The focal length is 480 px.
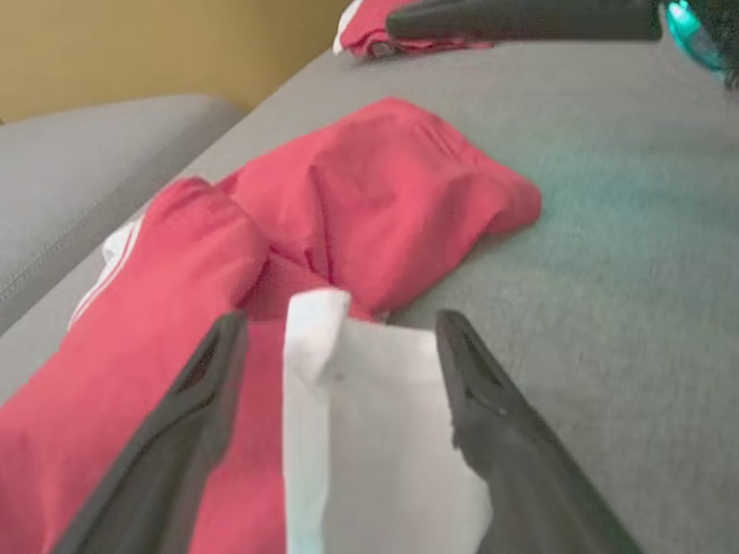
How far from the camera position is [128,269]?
16.7 centimetres

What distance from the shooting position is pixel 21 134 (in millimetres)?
768

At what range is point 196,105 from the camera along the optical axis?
2.191 feet

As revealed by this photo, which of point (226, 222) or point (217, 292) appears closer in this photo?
point (217, 292)

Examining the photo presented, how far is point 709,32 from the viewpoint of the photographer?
12.8 centimetres

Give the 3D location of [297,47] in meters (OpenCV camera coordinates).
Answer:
(-0.105, -0.336, 0.690)

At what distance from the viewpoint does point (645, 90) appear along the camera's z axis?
0.926ft

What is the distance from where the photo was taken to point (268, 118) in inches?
16.75

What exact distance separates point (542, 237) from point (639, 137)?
92 mm

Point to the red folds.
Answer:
(377, 188)

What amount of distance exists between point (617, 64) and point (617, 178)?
126 millimetres

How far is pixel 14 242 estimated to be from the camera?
47.7 centimetres

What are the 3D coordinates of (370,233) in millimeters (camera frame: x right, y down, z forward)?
(0, -19, 204)

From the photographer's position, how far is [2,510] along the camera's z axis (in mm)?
116

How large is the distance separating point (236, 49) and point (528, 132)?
55.2cm

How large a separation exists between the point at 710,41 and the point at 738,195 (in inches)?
4.34

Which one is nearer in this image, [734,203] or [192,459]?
[192,459]

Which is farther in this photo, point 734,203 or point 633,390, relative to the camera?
point 734,203
